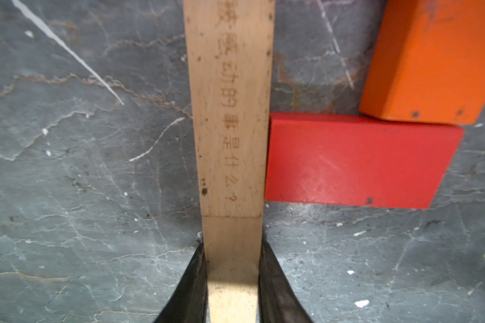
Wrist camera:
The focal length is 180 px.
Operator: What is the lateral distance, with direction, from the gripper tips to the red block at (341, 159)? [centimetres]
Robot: Right by 3.6 cm
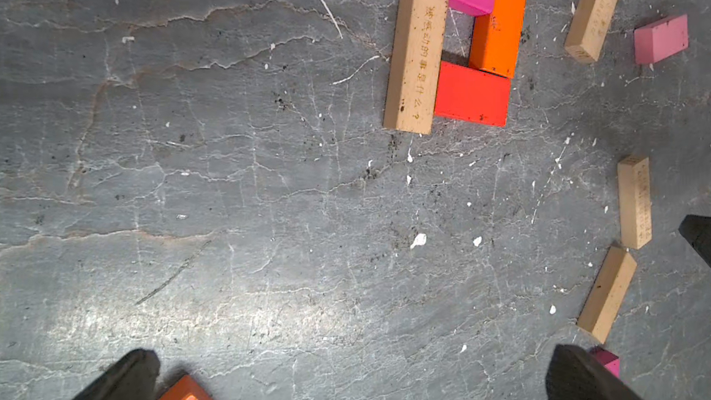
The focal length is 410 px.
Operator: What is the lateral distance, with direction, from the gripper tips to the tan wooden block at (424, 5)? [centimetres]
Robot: Right by 3.8 cm
